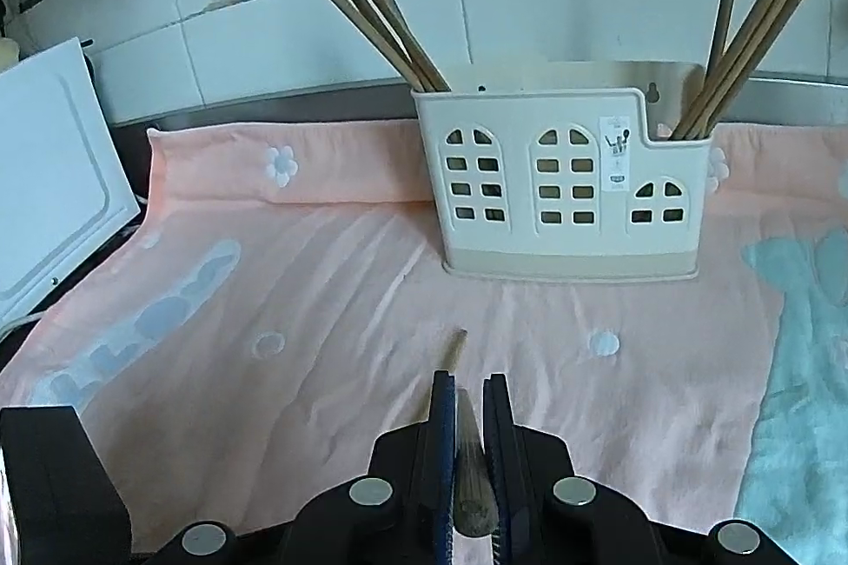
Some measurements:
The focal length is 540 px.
I'm trying to tell which is farther from the camera, the white appliance seen at (2, 187) or the white utensil holder seen at (557, 183). Answer: the white appliance
Measure the width of the white utensil holder seen at (557, 183) from the image. Answer: 18.7 centimetres
